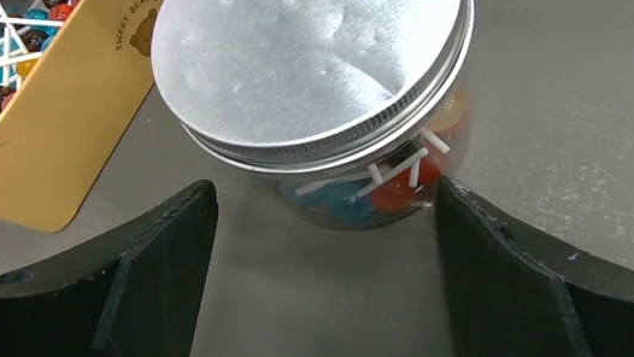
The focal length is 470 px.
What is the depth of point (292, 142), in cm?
9.7
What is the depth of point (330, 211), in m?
0.141
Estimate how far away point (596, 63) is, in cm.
15.5
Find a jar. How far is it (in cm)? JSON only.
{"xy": [312, 33], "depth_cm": 10.8}
